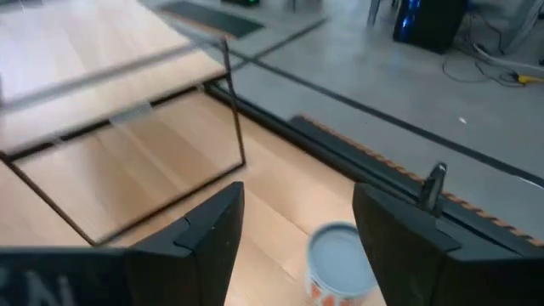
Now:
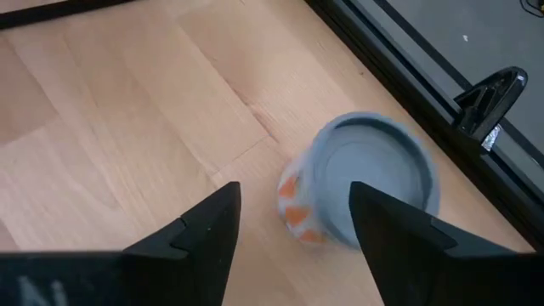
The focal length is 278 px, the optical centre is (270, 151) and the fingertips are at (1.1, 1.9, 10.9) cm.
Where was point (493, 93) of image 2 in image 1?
[434, 180]
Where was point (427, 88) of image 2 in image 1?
[394, 187]
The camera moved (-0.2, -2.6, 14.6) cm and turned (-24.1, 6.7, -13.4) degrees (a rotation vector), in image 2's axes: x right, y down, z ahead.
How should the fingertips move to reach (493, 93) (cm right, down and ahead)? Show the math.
In image 1: (434, 180)
Lens distortion: small
Corrected for the turn = (434, 180) rotated by (24.1, -6.7, 13.4) degrees = (398, 96)
Parallax in x = 398 - 493 = -95 px
Pixels from centre = 398 - 270 = 128 px
Depth = (focal length * move right - pixels from centre * move ahead) / parallax = (278 * (-0.2) - 128 * 14.6) / (-95) = (-55.6 - 1868.8) / (-95) = -1924.4 / (-95) = 20.3 cm
Right of the camera ≈ 16.5 cm
Down from the camera ≈ -4.3 cm
From the fingertips = (right, down, depth) - fingertips = (16.5, -4.3, 20.3) - (1.1, 1.9, 10.9) = (15.4, -6.2, 9.4) cm
Is that point where the fingertips would close? no
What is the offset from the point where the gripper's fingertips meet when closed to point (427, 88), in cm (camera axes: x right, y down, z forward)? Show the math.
In image 1: (394, 187)
Lens distortion: small
Corrected for the turn = (394, 187) rotated by (24.1, -6.7, 13.4) degrees = (361, 93)
Parallax in x = 361 - 427 = -66 px
Pixels from centre = 361 - 270 = 91 px
Depth = (focal length * move right - pixels from centre * move ahead) / parallax = (278 * (-0.2) - 91 * 14.6) / (-66) = (-55.6 - 1328.6) / (-66) = -1384.2 / (-66) = 21.0 cm
Right of the camera = (x - centre x) * depth / focal length = (427 - 270) * 21.0 / 278 = 11.9 cm
Down from the camera = (y - centre y) * depth / focal length = (88 - 151) * 21.0 / 278 = -4.8 cm
From the fingertips = (right, down, depth) - fingertips = (11.9, -4.8, 21.0) - (1.1, 1.9, 10.9) = (10.8, -6.7, 10.1) cm
Is that point where the fingertips would close? no
